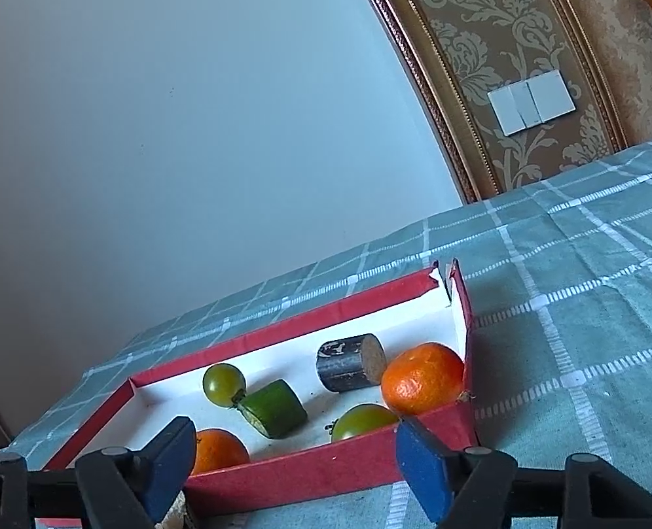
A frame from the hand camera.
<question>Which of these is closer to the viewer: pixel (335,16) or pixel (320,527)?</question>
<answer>pixel (320,527)</answer>
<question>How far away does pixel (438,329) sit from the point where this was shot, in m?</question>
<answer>0.343 meters</answer>
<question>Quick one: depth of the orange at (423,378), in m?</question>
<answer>0.231 meters</answer>
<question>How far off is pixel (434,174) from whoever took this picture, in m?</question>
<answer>0.945 meters</answer>
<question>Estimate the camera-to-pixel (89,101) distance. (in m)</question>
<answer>0.915 meters</answer>
